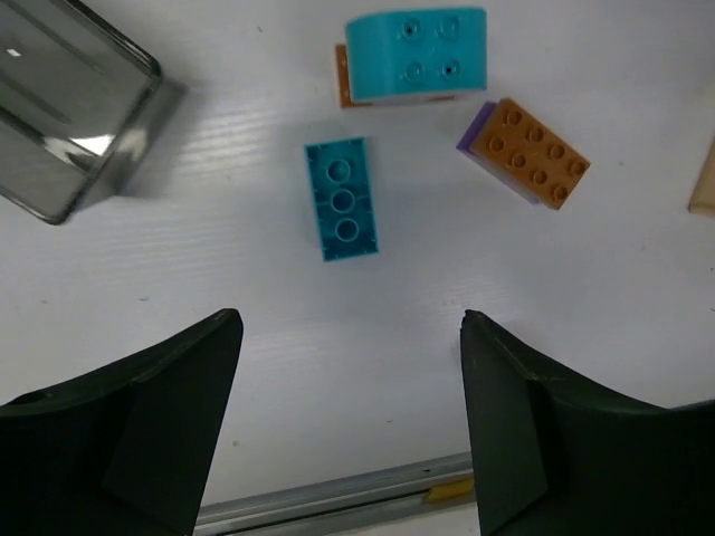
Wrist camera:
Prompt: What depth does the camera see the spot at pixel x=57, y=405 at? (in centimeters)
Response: about 6.7 cm

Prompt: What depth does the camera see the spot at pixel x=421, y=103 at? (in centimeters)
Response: about 24.8 cm

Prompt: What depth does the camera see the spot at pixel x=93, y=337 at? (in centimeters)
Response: about 25.8 cm

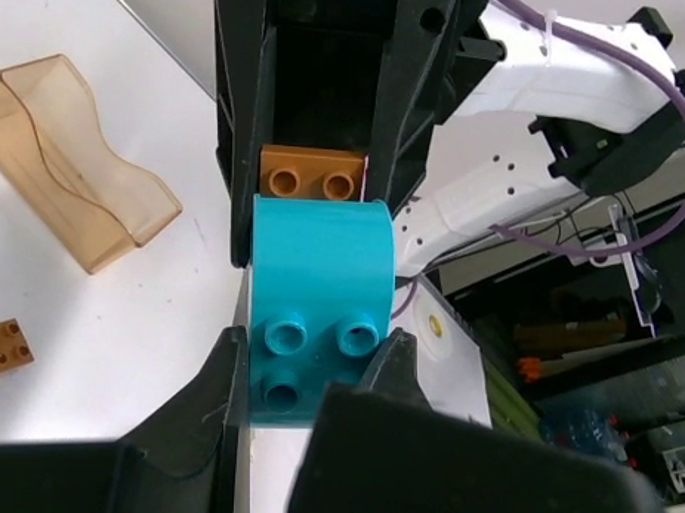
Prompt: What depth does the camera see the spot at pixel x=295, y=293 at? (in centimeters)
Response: about 12.8 cm

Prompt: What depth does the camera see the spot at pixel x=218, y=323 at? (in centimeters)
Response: about 57.8 cm

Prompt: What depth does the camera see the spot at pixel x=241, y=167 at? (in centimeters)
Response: about 17.3 cm

